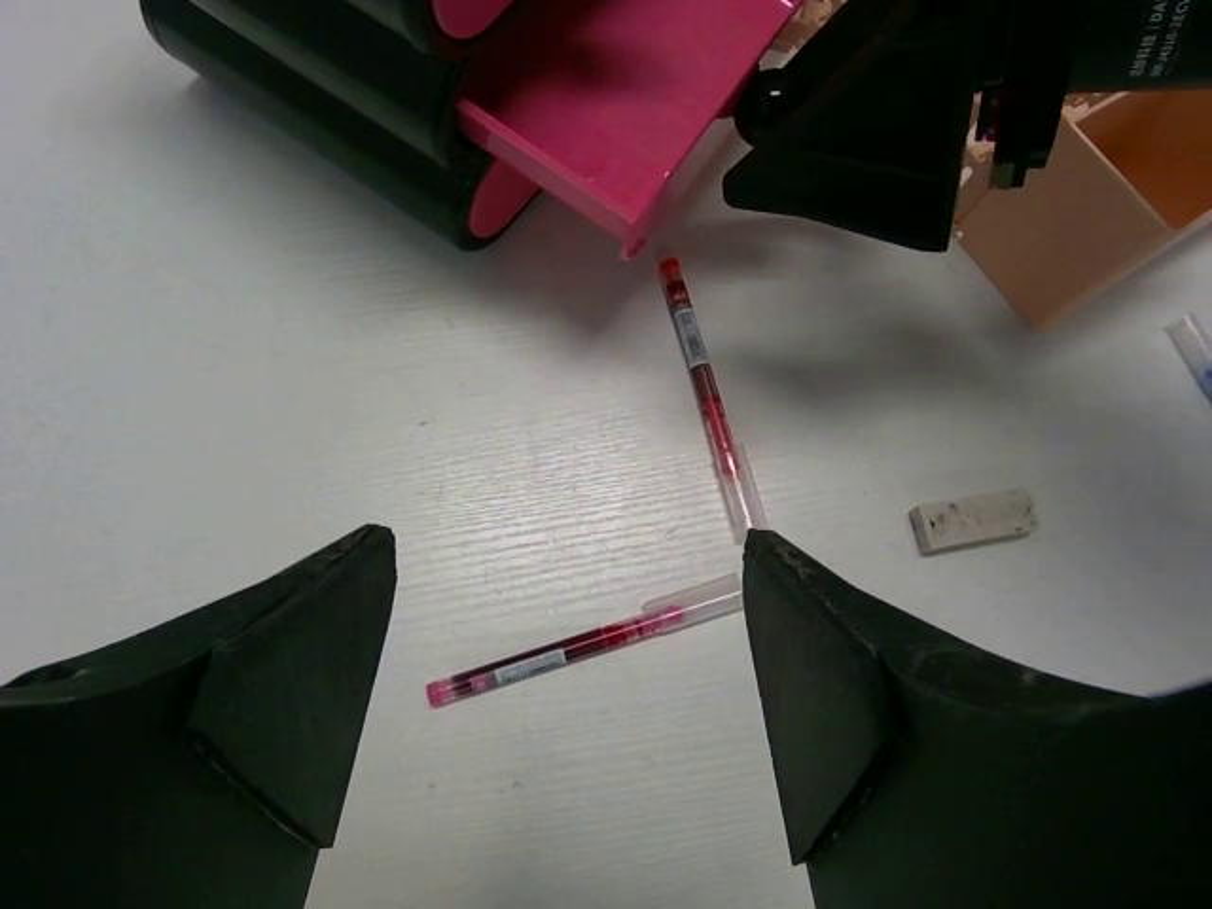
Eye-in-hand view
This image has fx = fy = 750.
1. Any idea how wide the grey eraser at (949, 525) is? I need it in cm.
2.1 cm
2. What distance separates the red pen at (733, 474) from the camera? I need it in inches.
13.5 in
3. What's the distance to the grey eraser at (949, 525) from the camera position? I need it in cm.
33.5 cm
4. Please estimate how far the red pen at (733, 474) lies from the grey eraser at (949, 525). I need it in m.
0.100 m
